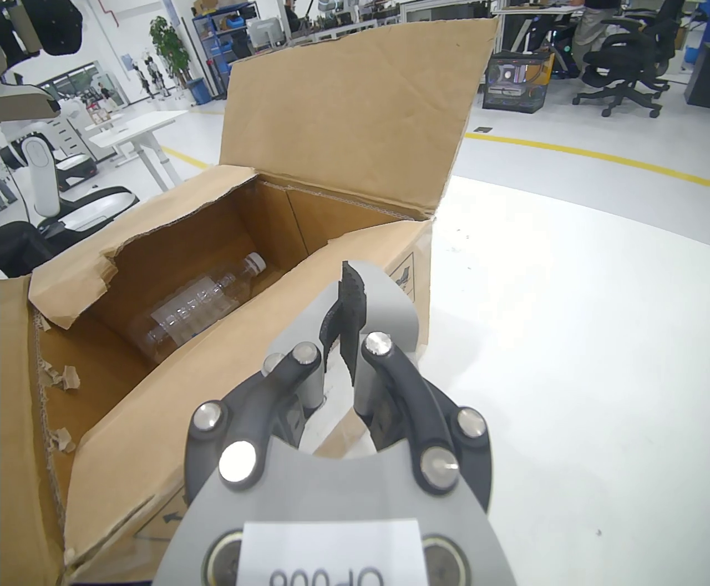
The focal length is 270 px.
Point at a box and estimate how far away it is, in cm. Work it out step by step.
Location: (516, 78)
Edge pixels: (515, 110), (521, 53)
Size in the image = √((521 - 515)² + (110 - 53)²) = 57 px
True size ≈ 43.1 cm
Depth = focal length · true size / size in the image = 270 · 43.1 / 57 = 204.2 cm
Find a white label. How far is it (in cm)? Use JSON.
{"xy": [368, 552], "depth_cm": 4.5}
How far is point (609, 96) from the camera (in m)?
1.924
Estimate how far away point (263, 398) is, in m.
0.070
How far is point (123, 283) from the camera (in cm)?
29.5
